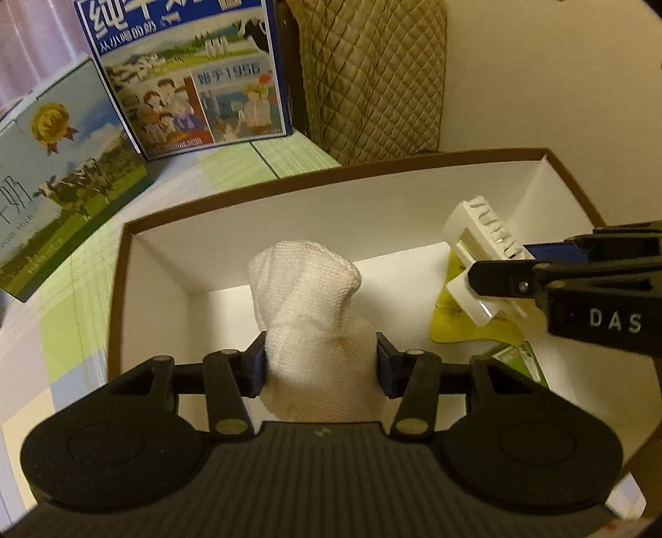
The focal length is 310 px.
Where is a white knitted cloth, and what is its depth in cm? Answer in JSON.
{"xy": [320, 348], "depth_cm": 11.7}
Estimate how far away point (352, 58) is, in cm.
44.5
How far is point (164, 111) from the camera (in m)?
0.326
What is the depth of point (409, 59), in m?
0.520
